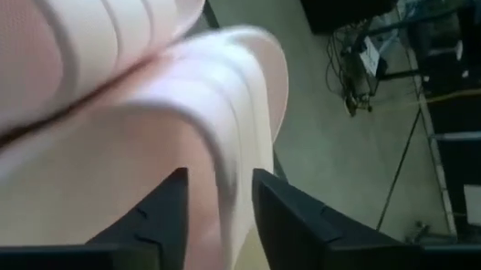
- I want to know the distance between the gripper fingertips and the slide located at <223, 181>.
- Around 0.5 cm
